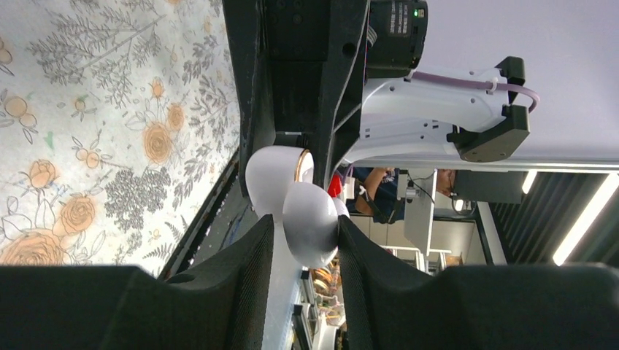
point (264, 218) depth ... 14 cm
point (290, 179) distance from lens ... 14 cm
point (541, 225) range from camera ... 338 cm
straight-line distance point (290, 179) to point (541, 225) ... 414 cm
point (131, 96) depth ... 28 cm
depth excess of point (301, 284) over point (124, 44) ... 66 cm
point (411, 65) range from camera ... 27 cm
